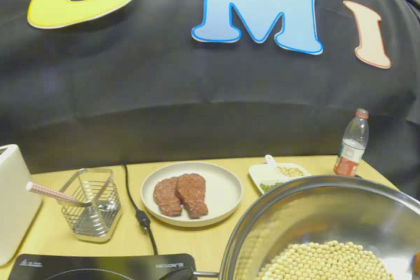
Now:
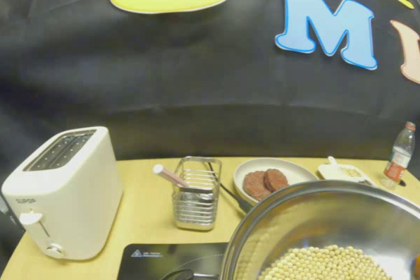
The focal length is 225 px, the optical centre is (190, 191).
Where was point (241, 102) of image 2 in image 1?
[156, 104]
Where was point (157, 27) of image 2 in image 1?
[69, 38]
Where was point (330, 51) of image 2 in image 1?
[260, 38]
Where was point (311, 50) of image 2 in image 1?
[236, 38]
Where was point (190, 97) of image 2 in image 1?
[103, 105]
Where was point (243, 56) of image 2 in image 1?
[155, 55]
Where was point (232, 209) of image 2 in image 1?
[132, 220]
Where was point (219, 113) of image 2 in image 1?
[134, 118]
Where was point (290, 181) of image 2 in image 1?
[211, 186]
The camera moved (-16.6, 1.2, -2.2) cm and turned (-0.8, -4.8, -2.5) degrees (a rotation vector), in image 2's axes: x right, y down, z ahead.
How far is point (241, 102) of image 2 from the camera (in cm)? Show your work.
In image 1: (156, 104)
Lens distortion: too large to triangulate
Depth by eye: about 54.7 cm
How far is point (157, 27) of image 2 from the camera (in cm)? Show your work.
In image 1: (69, 38)
Lens distortion: too large to triangulate
Depth by eye: about 40.9 cm
